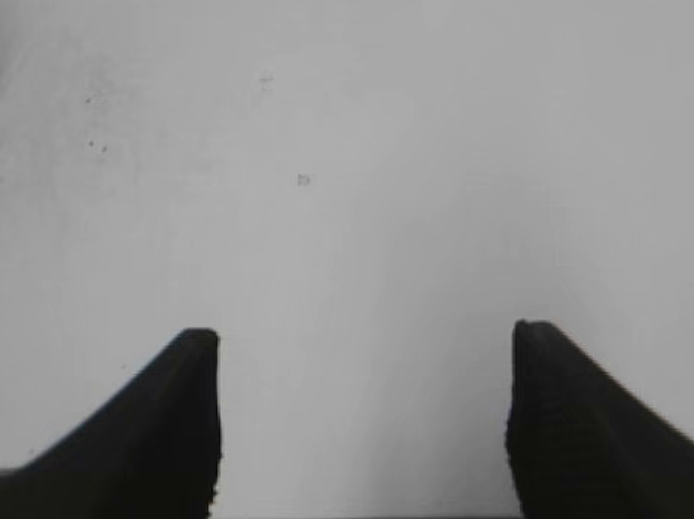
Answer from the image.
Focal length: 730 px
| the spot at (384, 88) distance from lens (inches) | 17.4 |
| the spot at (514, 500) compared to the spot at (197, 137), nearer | spot at (514, 500) |
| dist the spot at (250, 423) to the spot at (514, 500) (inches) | 4.9 |
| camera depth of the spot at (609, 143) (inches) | 16.0 |
